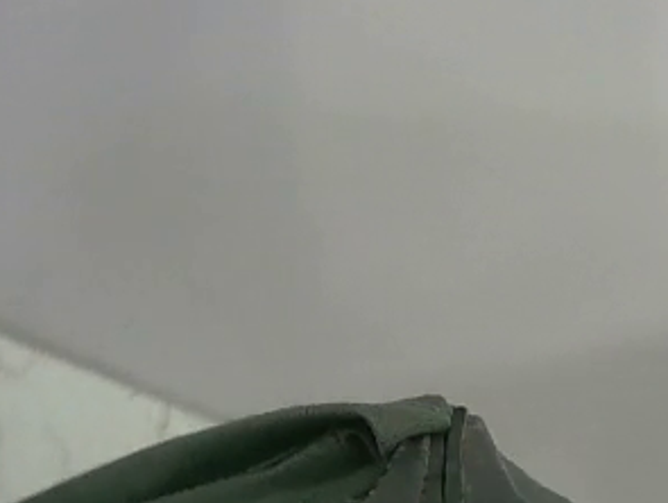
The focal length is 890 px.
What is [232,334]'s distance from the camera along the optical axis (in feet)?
2.652

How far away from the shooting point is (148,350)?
0.827 metres

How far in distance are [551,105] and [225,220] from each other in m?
0.267

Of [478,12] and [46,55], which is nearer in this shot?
[478,12]

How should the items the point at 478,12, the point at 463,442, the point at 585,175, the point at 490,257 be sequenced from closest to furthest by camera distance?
the point at 463,442, the point at 478,12, the point at 585,175, the point at 490,257

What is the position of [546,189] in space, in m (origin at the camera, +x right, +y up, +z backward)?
(0.165, 0.048, -0.680)

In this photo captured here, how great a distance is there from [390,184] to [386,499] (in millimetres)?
589

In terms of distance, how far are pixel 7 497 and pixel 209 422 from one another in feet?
0.704

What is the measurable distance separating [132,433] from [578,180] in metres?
0.460

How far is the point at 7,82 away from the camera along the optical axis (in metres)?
0.644

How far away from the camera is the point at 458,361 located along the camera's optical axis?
2.692 feet

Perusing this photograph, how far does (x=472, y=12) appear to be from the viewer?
588 mm

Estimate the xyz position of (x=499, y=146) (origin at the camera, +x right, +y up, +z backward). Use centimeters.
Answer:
(12.3, 7.8, -65.6)

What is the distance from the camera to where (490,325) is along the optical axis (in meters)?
0.785

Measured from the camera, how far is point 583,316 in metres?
0.772

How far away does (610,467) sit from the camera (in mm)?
930

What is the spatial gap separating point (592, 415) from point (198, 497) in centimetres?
76.7

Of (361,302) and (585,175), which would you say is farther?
(361,302)

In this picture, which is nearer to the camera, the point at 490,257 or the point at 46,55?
the point at 46,55

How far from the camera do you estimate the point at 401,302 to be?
772mm

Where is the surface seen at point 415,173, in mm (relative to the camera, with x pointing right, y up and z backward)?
(63, 59, -677)

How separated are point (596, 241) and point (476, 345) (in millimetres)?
157

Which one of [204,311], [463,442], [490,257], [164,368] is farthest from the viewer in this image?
[164,368]
